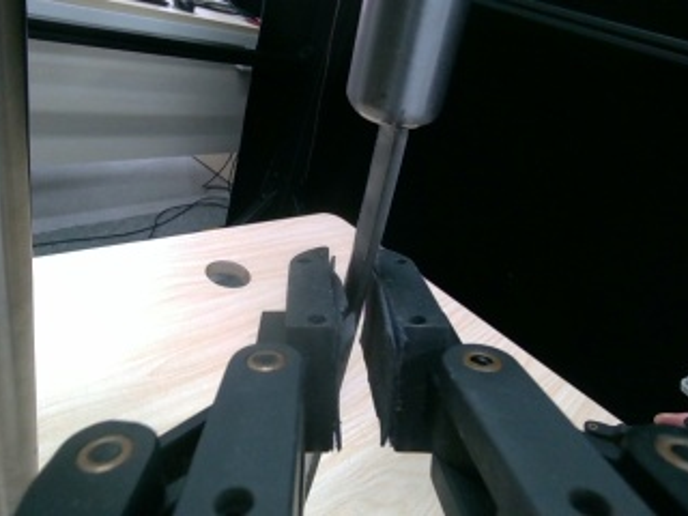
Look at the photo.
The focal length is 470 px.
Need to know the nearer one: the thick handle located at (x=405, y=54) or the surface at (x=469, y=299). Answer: thick handle located at (x=405, y=54)
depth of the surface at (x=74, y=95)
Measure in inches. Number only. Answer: 50.1
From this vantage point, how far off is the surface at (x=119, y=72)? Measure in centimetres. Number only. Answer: 133.2
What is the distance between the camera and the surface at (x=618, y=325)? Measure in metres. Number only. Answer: 1.064
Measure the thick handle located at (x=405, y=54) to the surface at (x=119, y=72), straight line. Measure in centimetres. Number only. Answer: 152.2
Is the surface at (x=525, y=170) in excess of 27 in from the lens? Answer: Yes
